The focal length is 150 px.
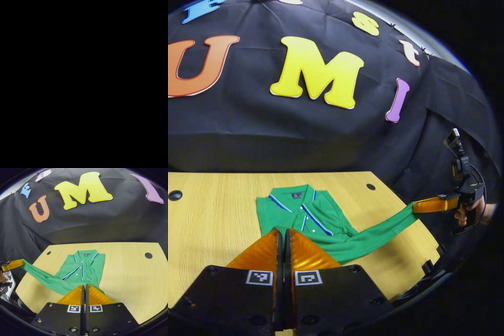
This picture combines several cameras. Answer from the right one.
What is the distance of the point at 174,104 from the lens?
210mm

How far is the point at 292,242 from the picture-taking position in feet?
0.352

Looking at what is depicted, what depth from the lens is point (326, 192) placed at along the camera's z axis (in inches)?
21.61

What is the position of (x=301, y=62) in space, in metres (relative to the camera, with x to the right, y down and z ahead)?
(-0.073, -0.401, 0.375)

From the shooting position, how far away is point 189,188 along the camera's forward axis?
0.994ft

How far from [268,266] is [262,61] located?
553 mm

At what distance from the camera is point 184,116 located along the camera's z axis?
25.4cm

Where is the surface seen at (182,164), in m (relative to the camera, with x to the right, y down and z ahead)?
(-0.532, -0.021, 0.322)

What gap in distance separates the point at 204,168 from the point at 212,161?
5.8 centimetres

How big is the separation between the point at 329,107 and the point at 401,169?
74.1cm

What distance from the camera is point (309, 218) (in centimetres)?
39.9

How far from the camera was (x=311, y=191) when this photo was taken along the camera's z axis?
1.721 feet

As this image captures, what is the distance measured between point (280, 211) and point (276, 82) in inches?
18.10

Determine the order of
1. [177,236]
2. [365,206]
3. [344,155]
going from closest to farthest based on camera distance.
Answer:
[177,236]
[365,206]
[344,155]

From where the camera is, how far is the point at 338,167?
2.395 feet

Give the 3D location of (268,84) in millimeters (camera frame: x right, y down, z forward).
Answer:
(-186, -308, 373)

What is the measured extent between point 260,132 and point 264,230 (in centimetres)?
35.2

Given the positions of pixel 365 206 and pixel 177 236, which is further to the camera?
pixel 365 206

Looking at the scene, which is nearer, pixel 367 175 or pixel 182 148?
pixel 182 148

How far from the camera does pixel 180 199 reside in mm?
247

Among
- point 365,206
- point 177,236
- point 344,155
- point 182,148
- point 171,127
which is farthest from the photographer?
point 344,155

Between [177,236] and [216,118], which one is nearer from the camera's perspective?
[177,236]

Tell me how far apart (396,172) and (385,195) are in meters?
0.373
